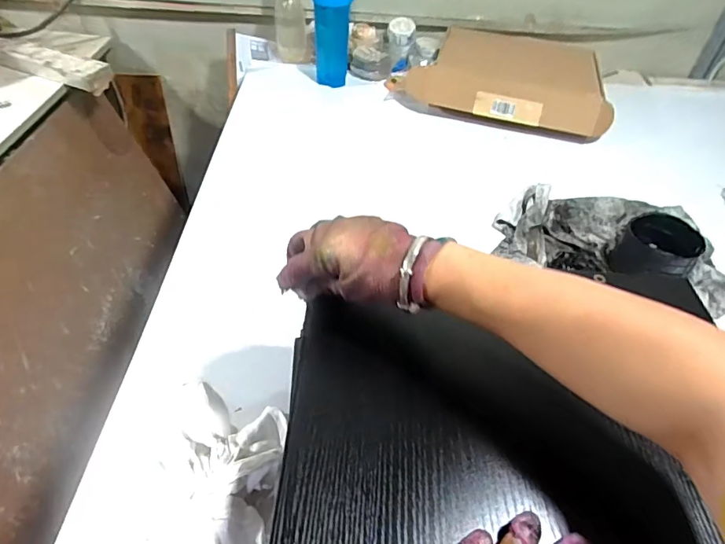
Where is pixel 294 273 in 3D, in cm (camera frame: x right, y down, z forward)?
(-5.7, 0.2, 39.8)

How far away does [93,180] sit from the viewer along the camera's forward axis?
1.25 m

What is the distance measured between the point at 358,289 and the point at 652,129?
3.750ft

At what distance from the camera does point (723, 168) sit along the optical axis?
0.99m

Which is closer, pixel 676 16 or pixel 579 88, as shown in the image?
pixel 579 88

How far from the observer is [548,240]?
2.551 ft

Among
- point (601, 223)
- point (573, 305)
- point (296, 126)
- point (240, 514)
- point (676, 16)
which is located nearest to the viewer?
point (573, 305)

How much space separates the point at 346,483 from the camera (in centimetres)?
32.2

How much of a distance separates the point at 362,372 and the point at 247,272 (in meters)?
0.38

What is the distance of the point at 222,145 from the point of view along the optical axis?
3.083ft

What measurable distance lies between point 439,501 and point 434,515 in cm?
1.0

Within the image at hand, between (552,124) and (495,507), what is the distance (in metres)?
0.91

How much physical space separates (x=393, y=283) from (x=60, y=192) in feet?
3.58

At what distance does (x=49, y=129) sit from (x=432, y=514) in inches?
48.73

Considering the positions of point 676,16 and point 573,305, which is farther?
point 676,16

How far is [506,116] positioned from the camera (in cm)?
103.9

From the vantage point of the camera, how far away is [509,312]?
1.060ft

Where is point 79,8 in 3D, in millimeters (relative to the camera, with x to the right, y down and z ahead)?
(-776, -724, 1293)

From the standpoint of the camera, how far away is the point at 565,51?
1.16 m

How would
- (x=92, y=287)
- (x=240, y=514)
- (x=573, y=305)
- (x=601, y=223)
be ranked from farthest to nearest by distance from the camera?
1. (x=92, y=287)
2. (x=601, y=223)
3. (x=240, y=514)
4. (x=573, y=305)

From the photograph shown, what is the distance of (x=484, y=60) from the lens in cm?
107.9

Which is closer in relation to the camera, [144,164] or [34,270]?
[34,270]

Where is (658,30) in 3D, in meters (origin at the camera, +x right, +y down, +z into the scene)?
(0.888, -0.725, 1.413)
